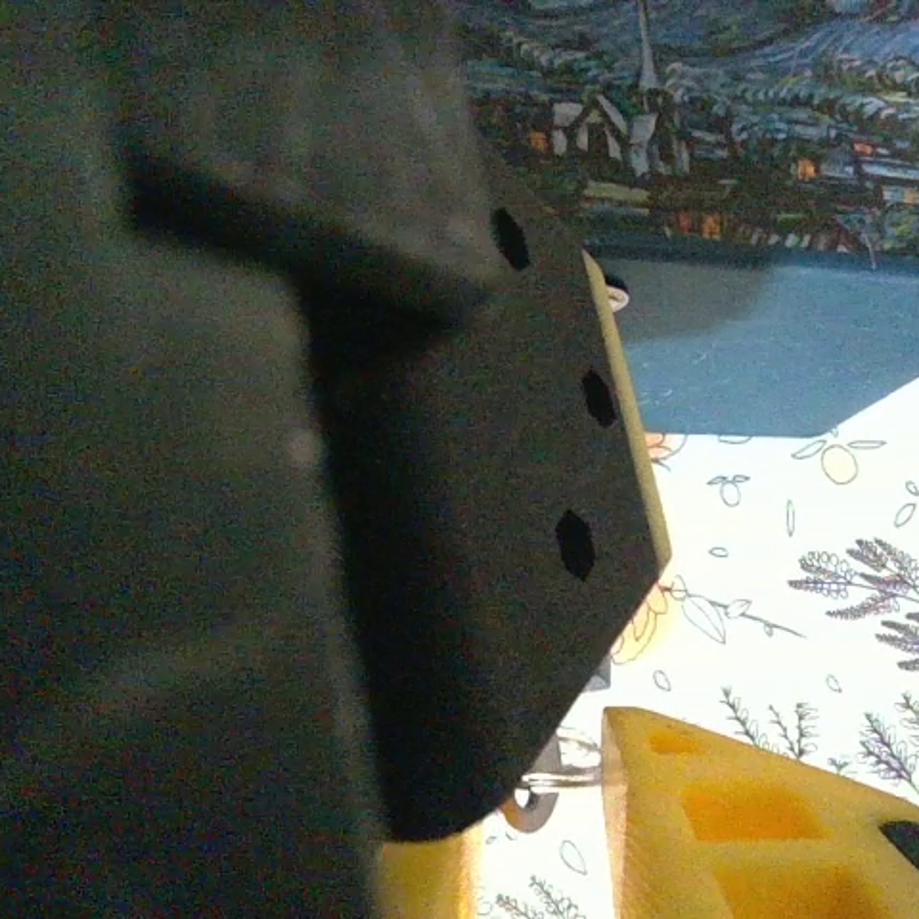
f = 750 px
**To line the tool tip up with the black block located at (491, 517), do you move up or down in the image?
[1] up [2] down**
[1]

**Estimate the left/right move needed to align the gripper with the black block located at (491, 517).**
left 0.4 cm

